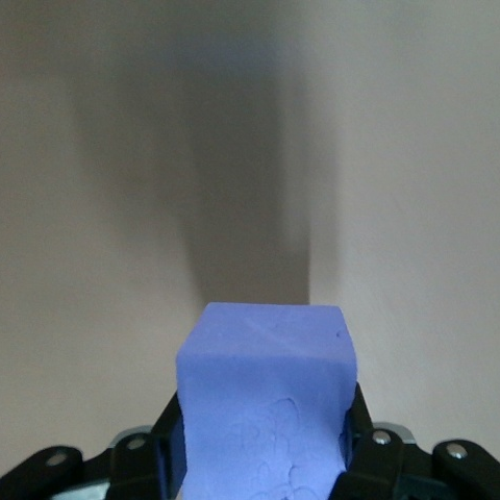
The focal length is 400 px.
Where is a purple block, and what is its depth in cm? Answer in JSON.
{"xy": [267, 372], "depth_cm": 12.6}
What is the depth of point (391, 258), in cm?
24.1
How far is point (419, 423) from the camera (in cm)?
25.5
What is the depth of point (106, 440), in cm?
25.3
